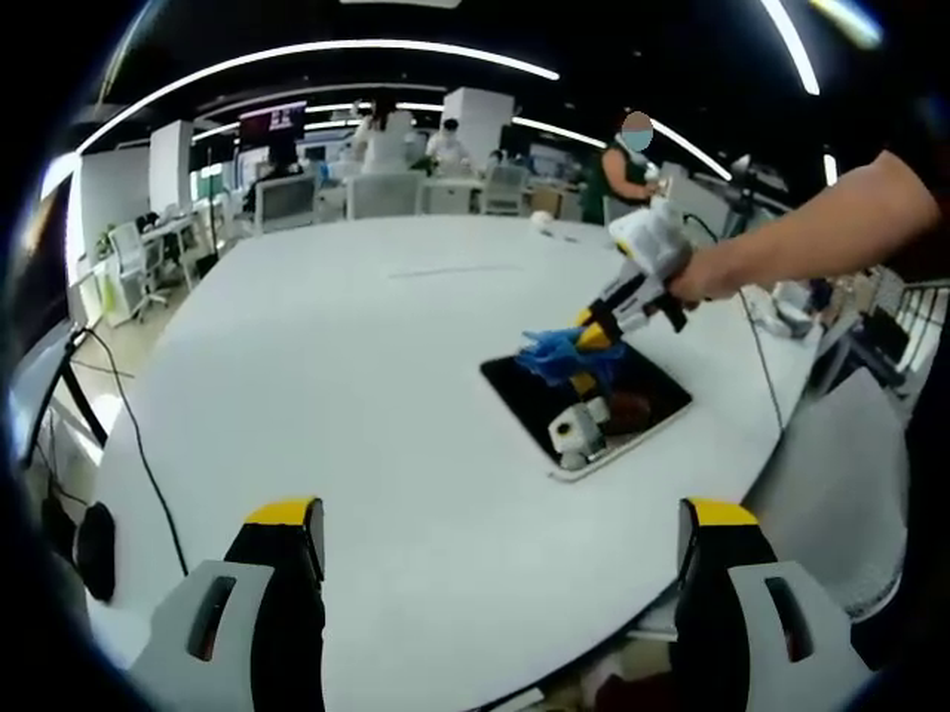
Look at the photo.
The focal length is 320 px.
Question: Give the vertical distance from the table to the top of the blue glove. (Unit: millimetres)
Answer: 34

